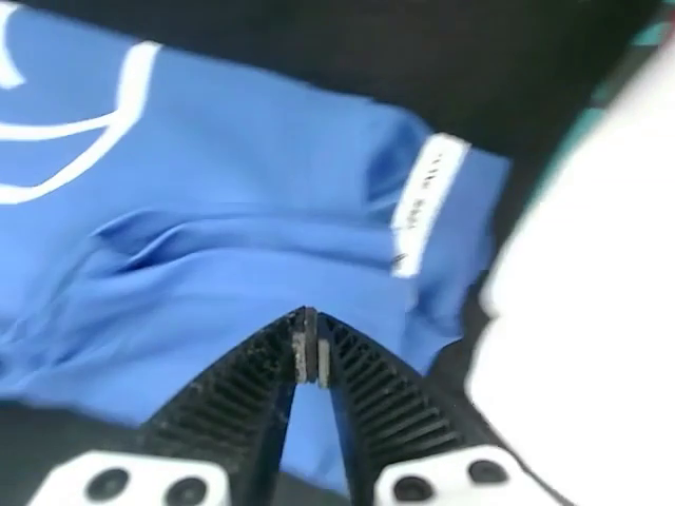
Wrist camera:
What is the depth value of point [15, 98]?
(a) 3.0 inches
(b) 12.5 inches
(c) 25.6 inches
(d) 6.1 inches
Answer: (d)
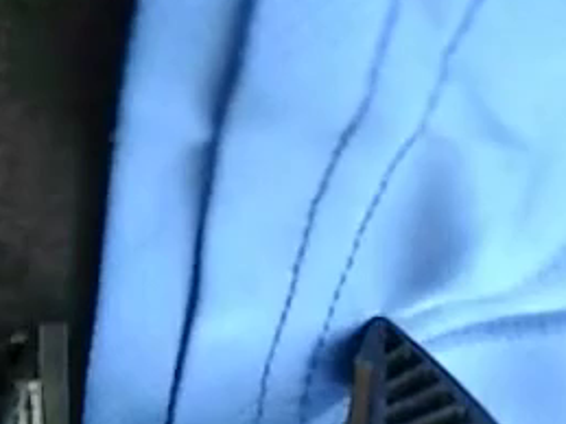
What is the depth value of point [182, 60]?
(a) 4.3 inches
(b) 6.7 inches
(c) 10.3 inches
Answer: (a)
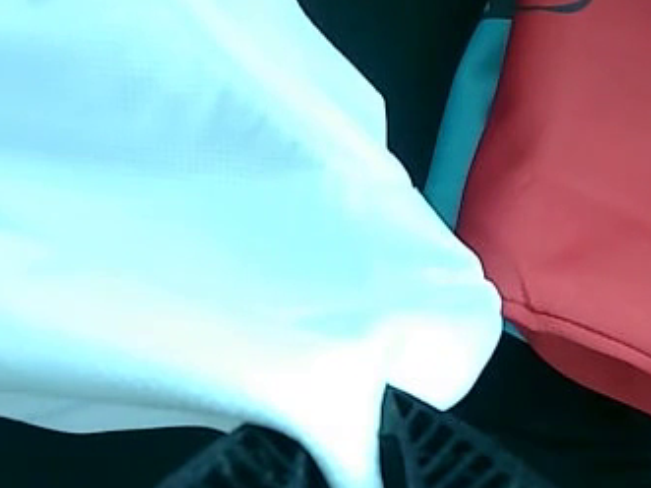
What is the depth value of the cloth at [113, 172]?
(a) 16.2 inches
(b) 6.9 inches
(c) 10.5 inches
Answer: (b)
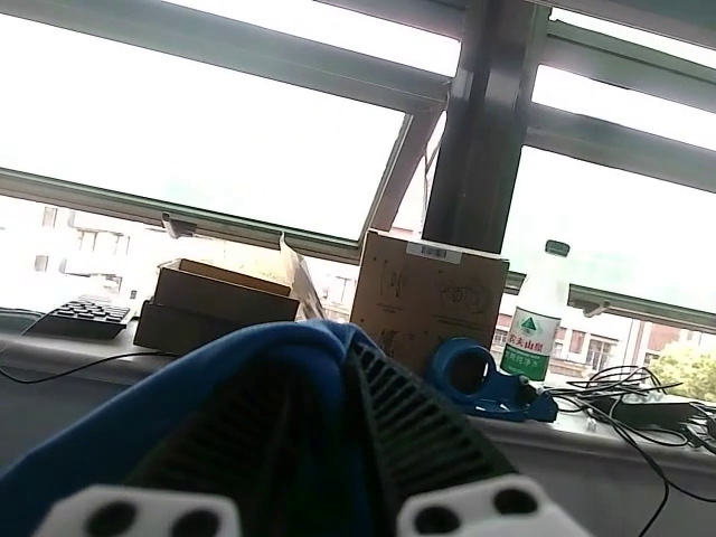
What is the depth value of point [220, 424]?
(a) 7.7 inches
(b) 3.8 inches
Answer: (b)
